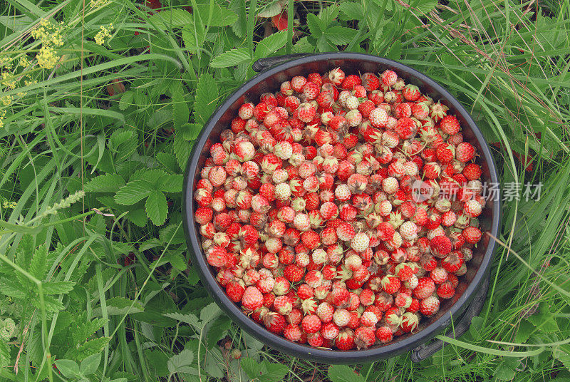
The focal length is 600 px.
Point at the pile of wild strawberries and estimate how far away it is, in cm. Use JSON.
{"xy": [341, 209], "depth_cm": 42.3}
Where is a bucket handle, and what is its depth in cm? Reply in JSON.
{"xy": [457, 326], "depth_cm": 44.0}
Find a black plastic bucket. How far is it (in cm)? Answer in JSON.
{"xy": [467, 281], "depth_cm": 41.6}
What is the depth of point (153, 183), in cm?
45.8
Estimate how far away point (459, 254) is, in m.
0.423
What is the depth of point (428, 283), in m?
0.416
